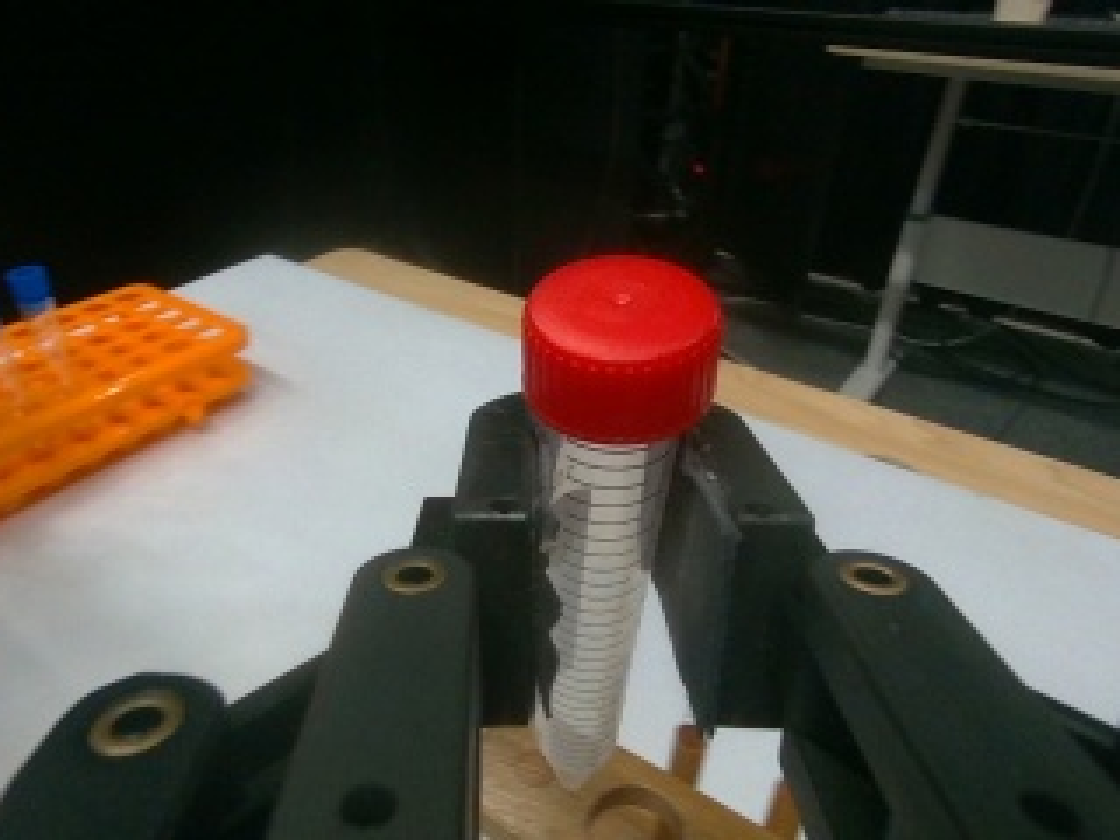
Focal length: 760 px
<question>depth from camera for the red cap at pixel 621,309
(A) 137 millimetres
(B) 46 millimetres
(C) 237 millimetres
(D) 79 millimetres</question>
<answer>(D)</answer>
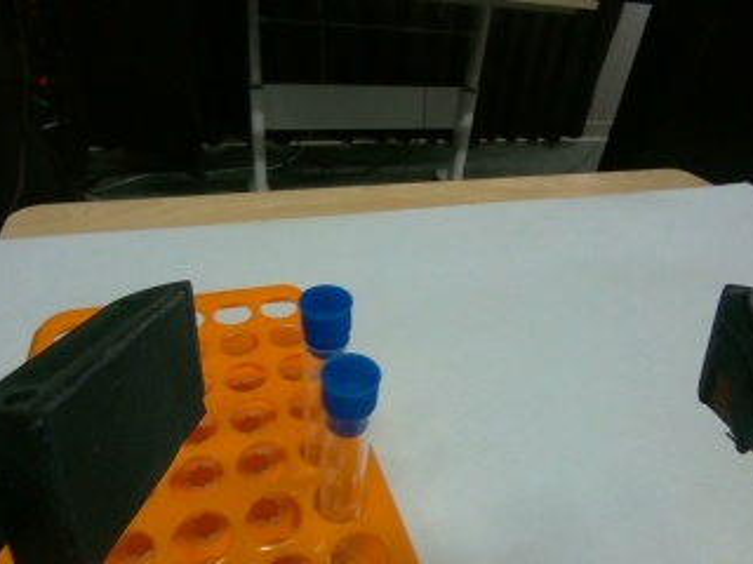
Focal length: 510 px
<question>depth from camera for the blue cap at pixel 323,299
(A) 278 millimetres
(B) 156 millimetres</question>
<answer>(B)</answer>
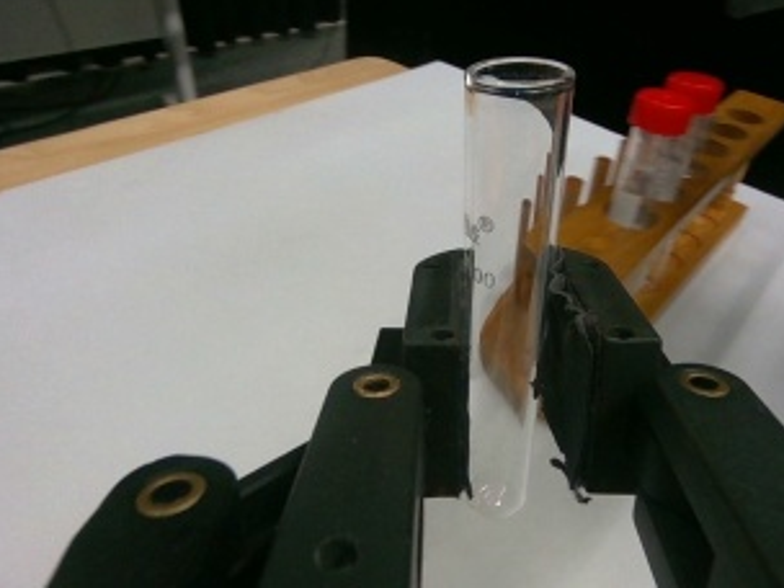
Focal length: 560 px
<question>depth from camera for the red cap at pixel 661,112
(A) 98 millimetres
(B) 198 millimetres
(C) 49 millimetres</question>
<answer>(B)</answer>
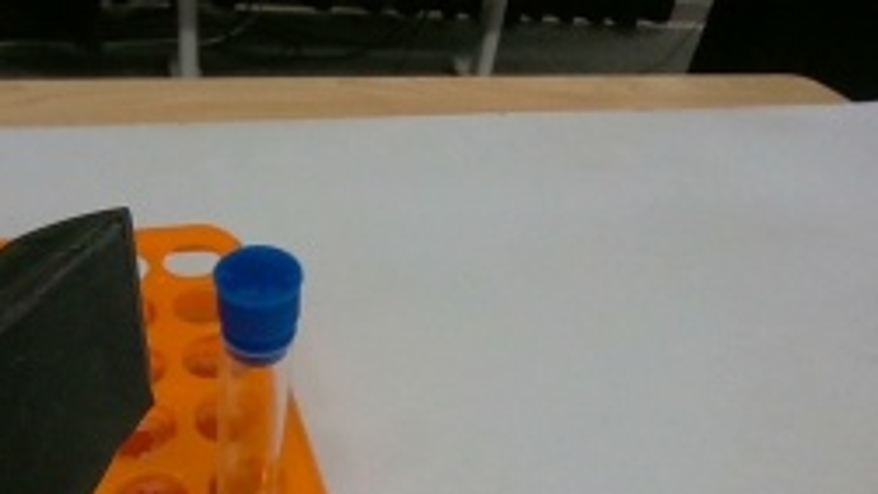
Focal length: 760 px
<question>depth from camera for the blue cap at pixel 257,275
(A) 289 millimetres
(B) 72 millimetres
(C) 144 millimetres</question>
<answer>(C)</answer>
